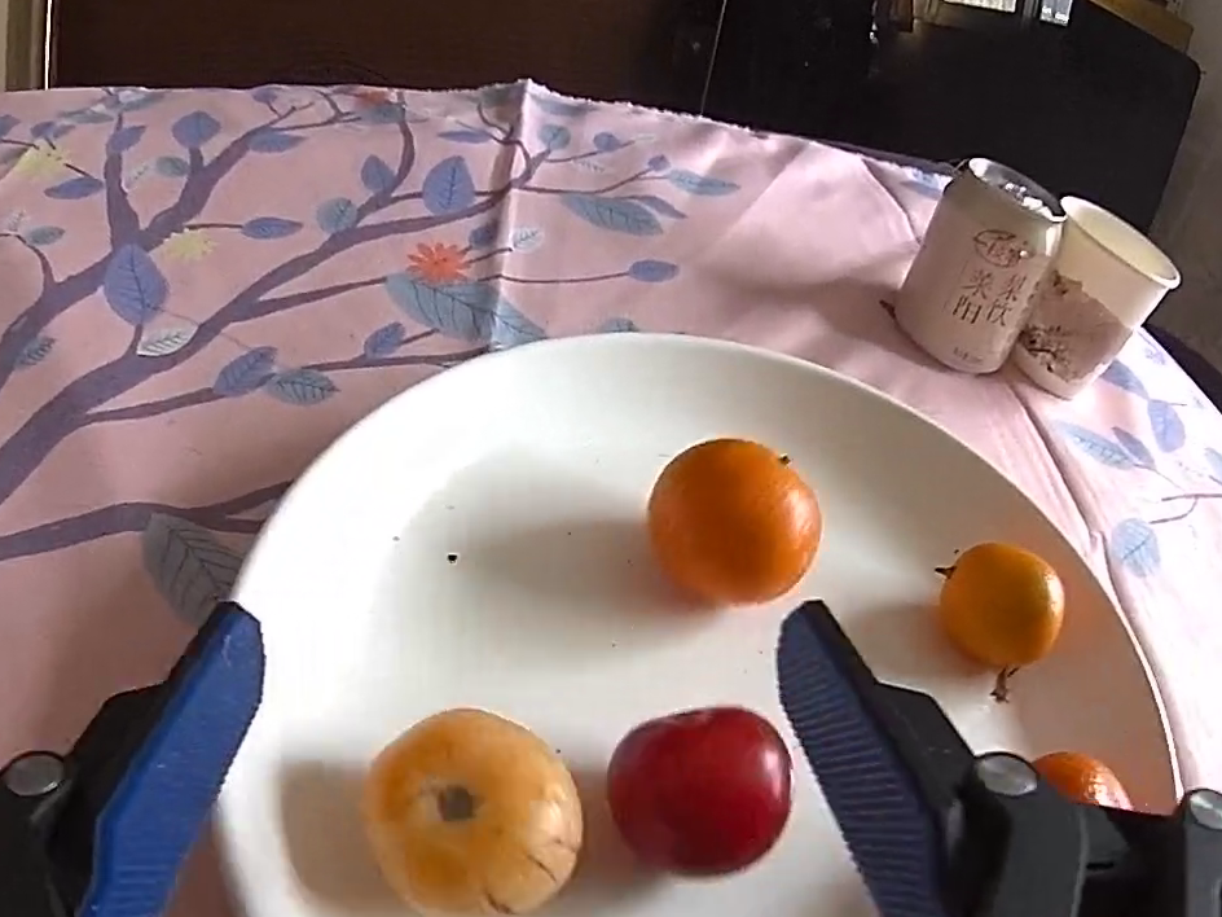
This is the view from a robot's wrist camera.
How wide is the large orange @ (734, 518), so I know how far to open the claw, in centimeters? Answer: 4.5 cm.
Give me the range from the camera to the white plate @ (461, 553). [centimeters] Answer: 21.2 cm.
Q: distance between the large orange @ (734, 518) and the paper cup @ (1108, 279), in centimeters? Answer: 25.5 cm.
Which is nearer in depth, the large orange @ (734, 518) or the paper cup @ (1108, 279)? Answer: The large orange.
